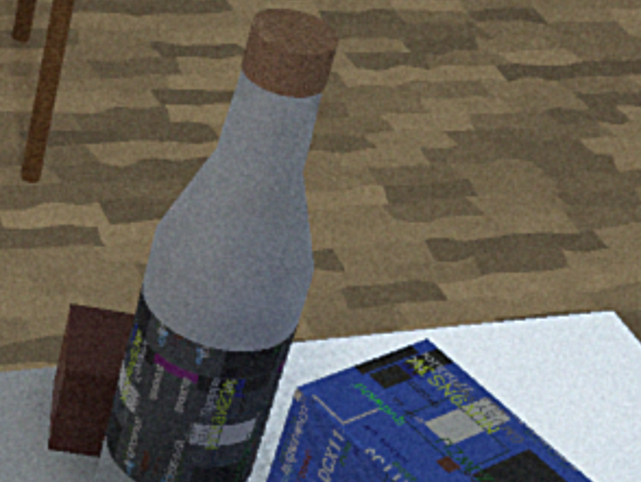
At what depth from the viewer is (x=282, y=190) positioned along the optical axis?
64.9 centimetres

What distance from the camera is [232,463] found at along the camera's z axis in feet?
2.319

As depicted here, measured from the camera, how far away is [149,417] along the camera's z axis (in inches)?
27.29

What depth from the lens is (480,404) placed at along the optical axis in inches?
23.68

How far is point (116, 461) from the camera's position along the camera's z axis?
715mm

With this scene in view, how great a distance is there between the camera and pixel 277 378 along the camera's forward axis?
2.289 ft
